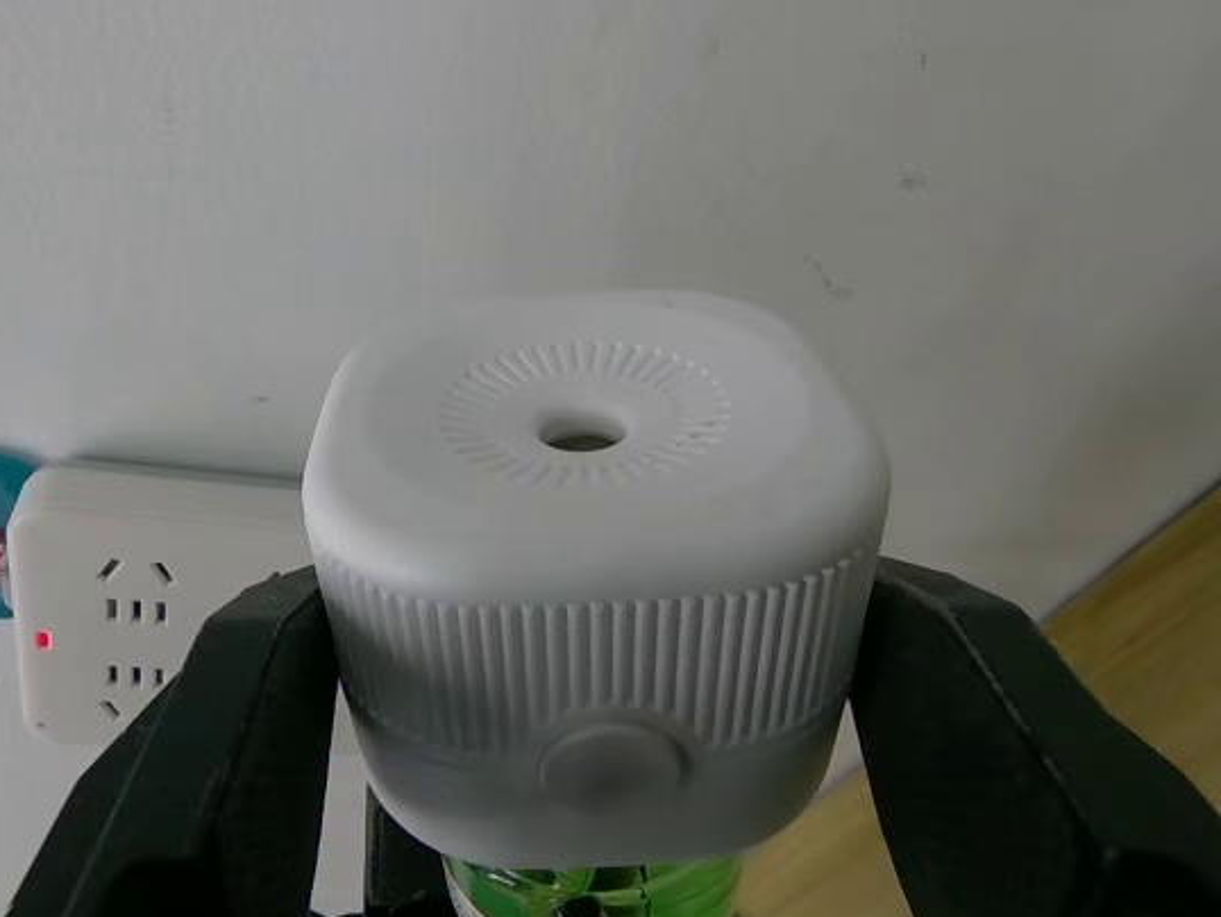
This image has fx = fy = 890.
Before the grasp: does the white rounded plastic heater fit within a 4 centimetres grip aperture? Reply YES or NO. -> NO
Depth estimate for the white rounded plastic heater, please. -> 7.2 centimetres
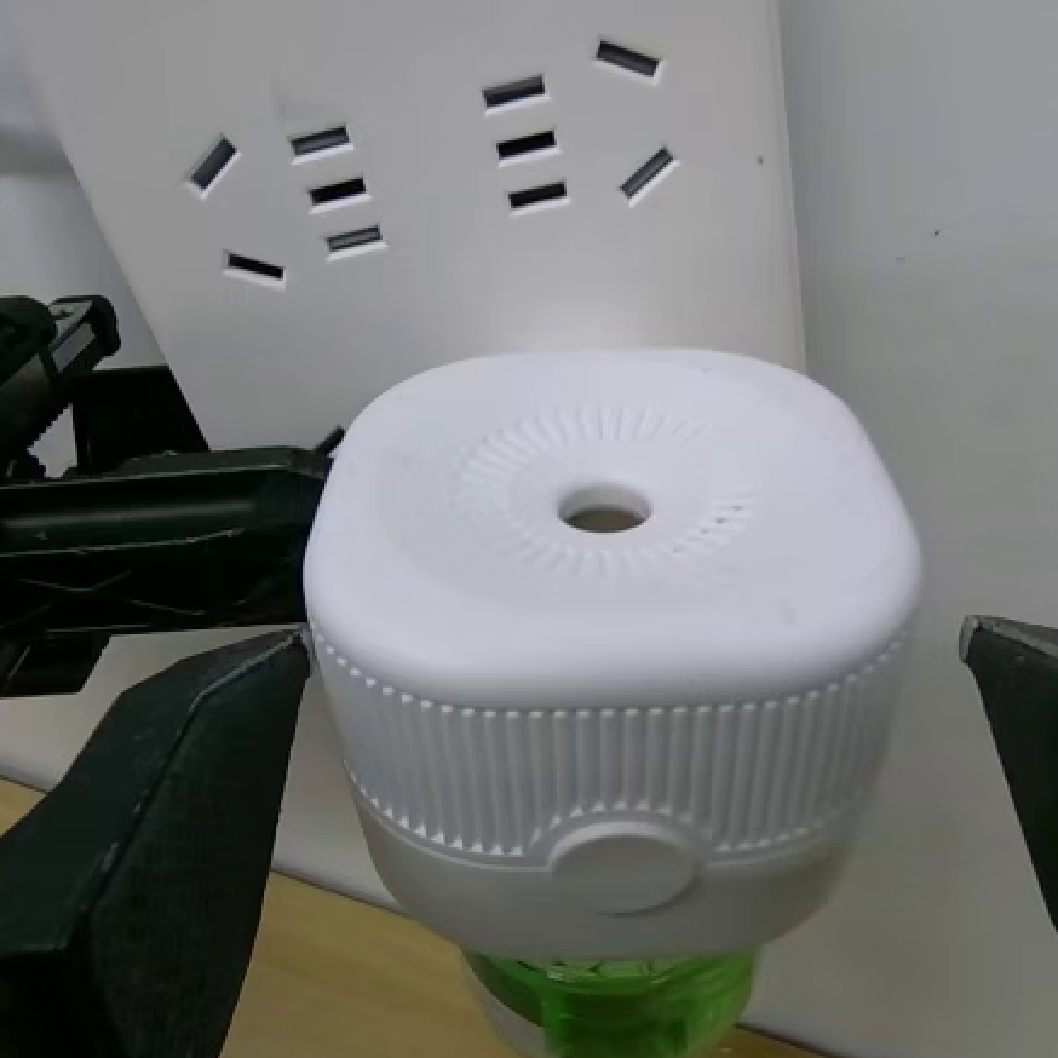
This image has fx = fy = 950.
Before the grasp: does the mosquito repellent heater fit within a 4 centimetres grip aperture? Reply YES or NO. -> NO
Depth estimate for the mosquito repellent heater, please. -> 7.8 centimetres
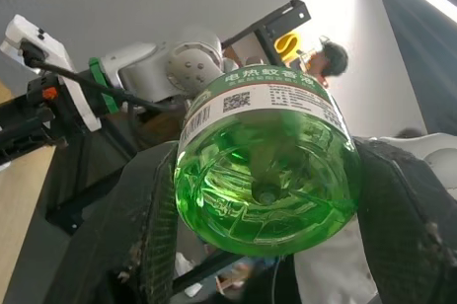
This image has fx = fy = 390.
Depth estimate for the bottle, please. -> 8.9 centimetres
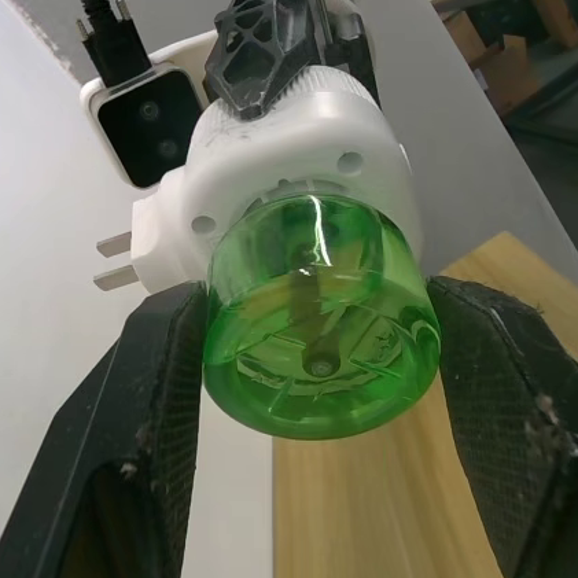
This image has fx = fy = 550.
Depth estimate for the bottle, please. -> 9.0 centimetres
